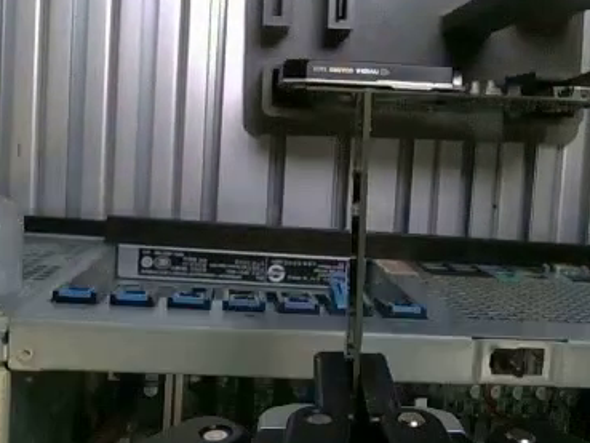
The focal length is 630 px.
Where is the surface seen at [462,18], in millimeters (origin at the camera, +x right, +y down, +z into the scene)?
(91, -111, 336)

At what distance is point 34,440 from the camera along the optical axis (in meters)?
0.251

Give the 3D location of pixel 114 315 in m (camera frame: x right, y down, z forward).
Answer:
(-0.062, 0.032, 0.219)

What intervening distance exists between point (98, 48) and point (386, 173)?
186 millimetres

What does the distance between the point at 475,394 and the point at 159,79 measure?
0.874 ft

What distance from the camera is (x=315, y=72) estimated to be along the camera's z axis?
0.974 feet

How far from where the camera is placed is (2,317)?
0.211 m

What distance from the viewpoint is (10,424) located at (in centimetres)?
22.0

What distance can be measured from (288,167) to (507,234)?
5.75 inches

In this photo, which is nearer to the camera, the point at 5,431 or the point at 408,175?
the point at 5,431

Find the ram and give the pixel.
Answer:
(358, 213)

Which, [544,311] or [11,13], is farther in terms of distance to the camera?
[11,13]

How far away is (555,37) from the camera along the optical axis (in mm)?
377

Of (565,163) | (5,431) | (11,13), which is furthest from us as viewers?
(565,163)

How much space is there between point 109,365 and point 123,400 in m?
0.109

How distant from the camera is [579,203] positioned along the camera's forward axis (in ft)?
1.316

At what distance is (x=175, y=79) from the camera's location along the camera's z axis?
365 millimetres

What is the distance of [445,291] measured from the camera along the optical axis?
11.62 inches
